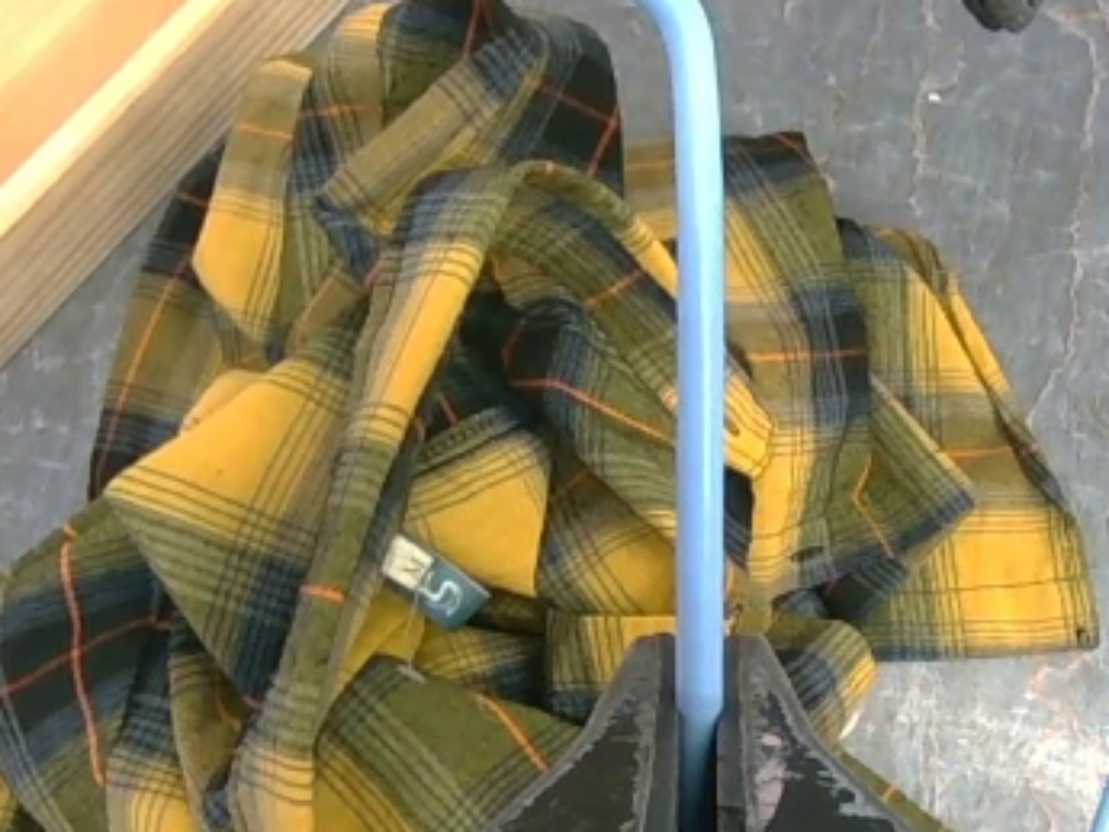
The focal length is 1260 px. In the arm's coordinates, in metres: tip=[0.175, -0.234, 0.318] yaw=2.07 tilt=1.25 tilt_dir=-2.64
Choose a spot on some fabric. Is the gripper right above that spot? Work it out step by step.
Fabric: pixel (403, 300)
Where the gripper would land: (700, 651)
Offset right in the picture: about -0.075 m
Offset up in the picture: about 0.119 m
Picture right, in the arm's axes = (cos(yaw), sin(yaw)) = (cos(2.07), sin(2.07)) = (-0.479, 0.878)
Picture up, in the arm's axes = (-sin(yaw), cos(yaw)) = (-0.878, -0.479)
Move = offset right * picture right + offset up * picture up = -0.075 * (-0.479, 0.878) + 0.119 * (-0.878, -0.479) = (-0.069, -0.123) m
New position = tip + move = (0.175, -0.234) + (-0.069, -0.123) = (0.106, -0.357) m
Distance to move = sqrt((-0.069)^2 + (-0.123)^2) = 0.141 m
Lined up (within 0.02 m)? 0.141 >= 0.02, so no
